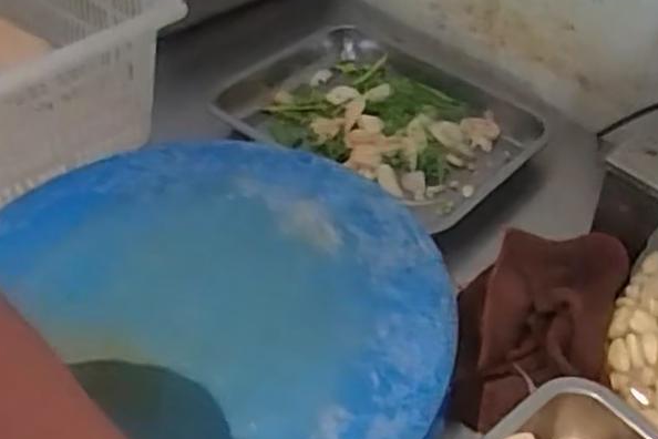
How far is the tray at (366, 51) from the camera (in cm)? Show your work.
Opposite edges: (261, 61), (503, 183)
Real size ≈ 32.3 cm
Size in pixels = √((503 − 261)² + (183 − 61)²) = 271 px
Focal length ≈ 780 px
Distance from the camera = focal length × real size / size in pixels = 780 × 32.3 / 271 = 93.0 cm
